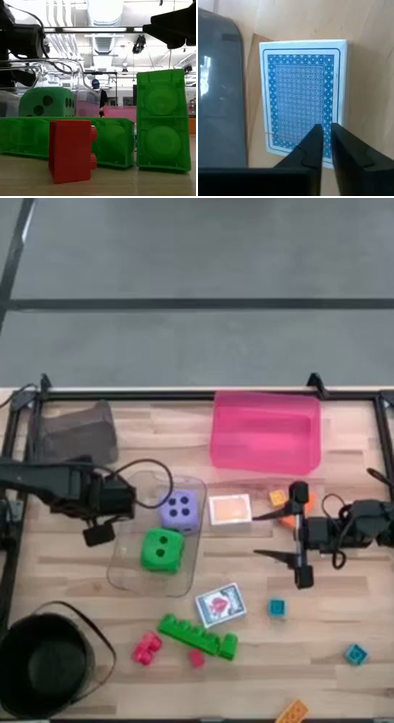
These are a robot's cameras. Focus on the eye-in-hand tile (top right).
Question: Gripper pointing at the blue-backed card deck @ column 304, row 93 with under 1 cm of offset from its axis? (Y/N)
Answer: N.

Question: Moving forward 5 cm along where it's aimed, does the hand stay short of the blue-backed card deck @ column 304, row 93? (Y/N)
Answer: N.

